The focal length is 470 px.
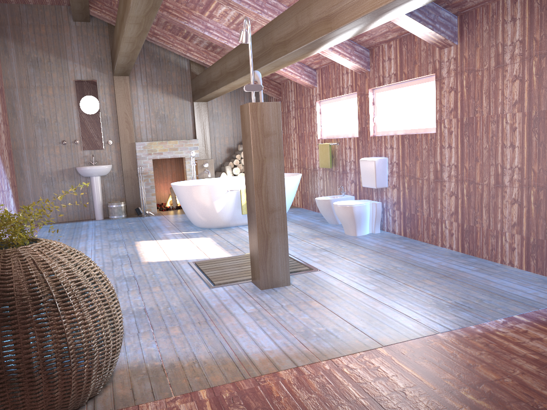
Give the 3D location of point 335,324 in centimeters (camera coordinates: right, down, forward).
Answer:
(39, 76, 300)

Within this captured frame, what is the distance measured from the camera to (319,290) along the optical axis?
12.2 ft

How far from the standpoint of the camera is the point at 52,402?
2.04 metres

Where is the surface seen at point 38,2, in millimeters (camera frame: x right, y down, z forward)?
(-3806, -3287, 7680)

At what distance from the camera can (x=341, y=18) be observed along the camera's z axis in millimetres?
3492

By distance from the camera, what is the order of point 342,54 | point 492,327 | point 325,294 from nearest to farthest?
point 492,327
point 325,294
point 342,54

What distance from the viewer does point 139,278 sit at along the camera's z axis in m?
4.34

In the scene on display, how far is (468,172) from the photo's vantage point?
440cm

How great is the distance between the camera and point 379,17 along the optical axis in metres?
3.26

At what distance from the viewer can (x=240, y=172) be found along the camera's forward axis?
8.94 m

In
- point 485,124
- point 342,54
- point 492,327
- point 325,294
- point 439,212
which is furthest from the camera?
point 342,54

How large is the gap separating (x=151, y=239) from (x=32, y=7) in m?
4.67

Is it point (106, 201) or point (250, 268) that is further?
point (106, 201)

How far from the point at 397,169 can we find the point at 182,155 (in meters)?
4.49

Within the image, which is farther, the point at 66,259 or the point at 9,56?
the point at 9,56

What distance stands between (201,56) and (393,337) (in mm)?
6579

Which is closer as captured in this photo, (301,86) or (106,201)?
(301,86)

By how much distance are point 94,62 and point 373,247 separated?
5982mm

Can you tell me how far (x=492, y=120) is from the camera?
4.06m

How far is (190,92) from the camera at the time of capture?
28.9 ft

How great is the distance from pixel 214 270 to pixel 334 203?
1.90 meters

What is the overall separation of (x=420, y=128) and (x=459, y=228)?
1.18m

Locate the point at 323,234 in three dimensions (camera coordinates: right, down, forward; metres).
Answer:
(0.62, 0.37, 5.85)
